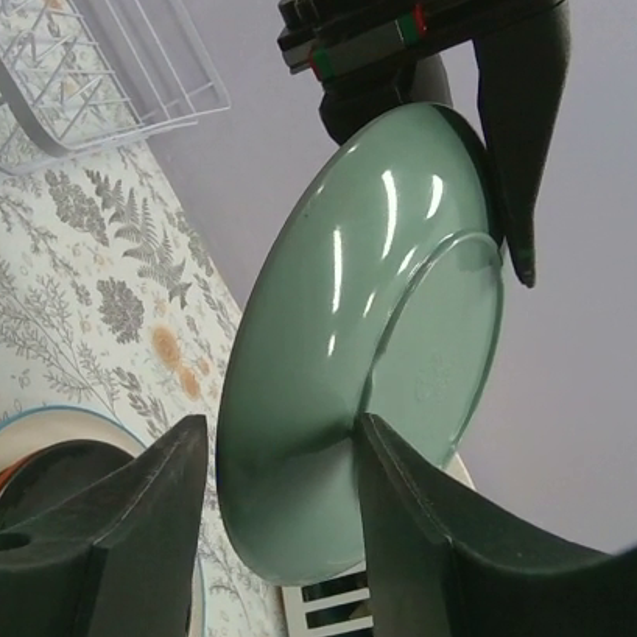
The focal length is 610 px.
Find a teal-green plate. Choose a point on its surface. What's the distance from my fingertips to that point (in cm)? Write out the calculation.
Where the fingertips would meet: pixel (279, 428), depth ≈ 14.9 cm
Teal-green plate: pixel (373, 315), depth ≈ 14.8 cm
Ahead = object depth - fingertip depth = 14.8 - 14.9 = -0.1 cm
Right of the fingertips ≈ 2.3 cm
Down from the fingertips ≈ -2.7 cm
Total distance = √(ahead² + right² + down²) = √((-0.1)² + 2.3² + (-2.7)²) = 3.5 cm
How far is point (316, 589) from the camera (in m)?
0.540
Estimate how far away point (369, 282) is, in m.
0.145
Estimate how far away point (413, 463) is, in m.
0.107
